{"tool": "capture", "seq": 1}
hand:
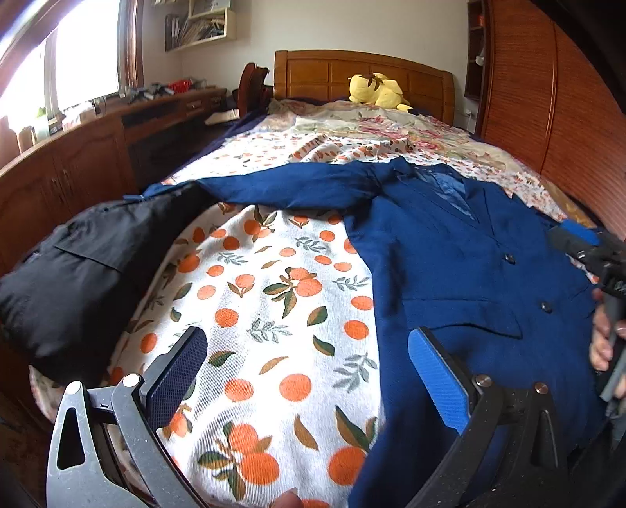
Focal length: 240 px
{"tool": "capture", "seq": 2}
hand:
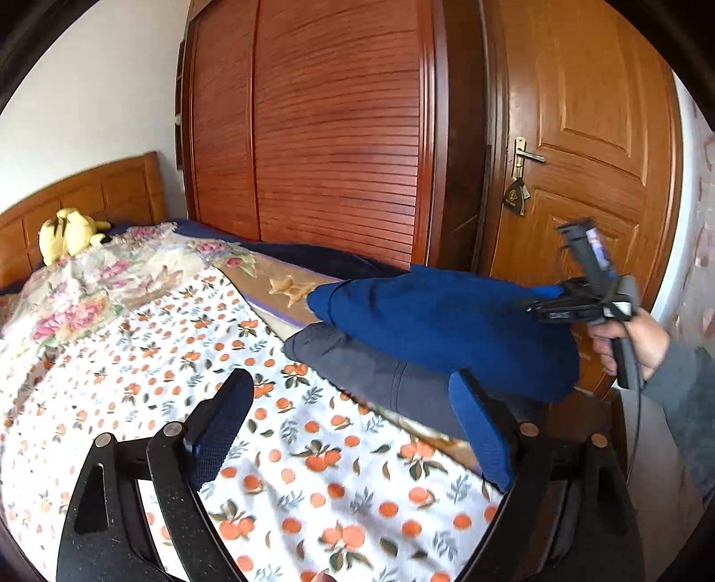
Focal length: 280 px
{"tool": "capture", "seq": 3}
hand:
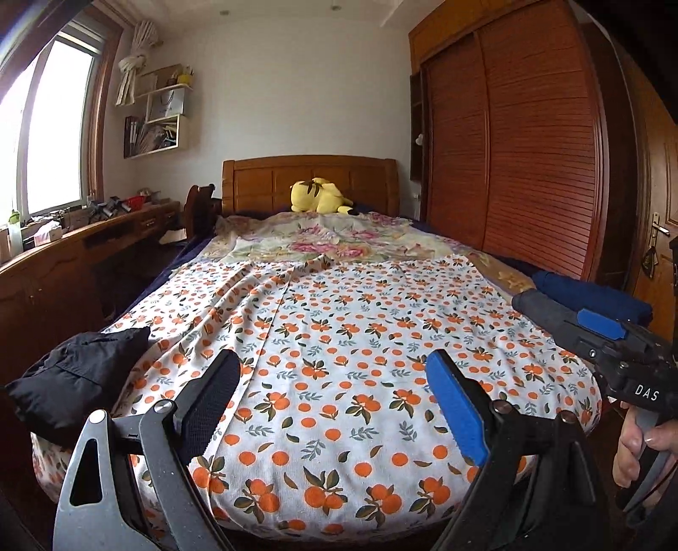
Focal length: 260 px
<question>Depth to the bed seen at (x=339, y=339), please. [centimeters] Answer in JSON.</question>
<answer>{"result_cm": 53}</answer>
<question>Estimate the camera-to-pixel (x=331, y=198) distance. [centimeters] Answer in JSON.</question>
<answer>{"result_cm": 177}</answer>
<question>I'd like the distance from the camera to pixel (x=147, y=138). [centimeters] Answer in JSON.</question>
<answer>{"result_cm": 147}</answer>
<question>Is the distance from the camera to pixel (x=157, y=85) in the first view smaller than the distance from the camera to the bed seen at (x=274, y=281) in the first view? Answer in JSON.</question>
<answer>{"result": false}</answer>
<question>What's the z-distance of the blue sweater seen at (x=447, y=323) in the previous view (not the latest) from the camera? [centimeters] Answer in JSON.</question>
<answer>{"result_cm": 30}</answer>
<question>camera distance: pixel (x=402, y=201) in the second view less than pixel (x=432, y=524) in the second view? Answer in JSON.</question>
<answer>{"result": false}</answer>
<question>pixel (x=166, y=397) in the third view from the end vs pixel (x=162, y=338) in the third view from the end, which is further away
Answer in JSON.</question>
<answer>{"result": "pixel (x=162, y=338) in the third view from the end"}</answer>
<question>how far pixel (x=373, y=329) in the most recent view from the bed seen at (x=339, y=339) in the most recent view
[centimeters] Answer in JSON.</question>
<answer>{"result_cm": 9}</answer>
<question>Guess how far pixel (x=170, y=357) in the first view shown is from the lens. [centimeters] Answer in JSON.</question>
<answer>{"result_cm": 8}</answer>
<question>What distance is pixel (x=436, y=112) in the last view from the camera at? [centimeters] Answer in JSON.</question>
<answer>{"result_cm": 146}</answer>
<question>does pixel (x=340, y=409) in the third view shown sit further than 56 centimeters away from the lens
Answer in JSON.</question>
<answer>{"result": false}</answer>
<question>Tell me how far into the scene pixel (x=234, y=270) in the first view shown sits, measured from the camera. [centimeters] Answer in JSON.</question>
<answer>{"result_cm": 23}</answer>
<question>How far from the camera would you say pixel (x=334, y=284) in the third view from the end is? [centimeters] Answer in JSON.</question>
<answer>{"result_cm": 22}</answer>
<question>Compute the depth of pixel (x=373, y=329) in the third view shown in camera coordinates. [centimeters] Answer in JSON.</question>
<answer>{"result_cm": 57}</answer>
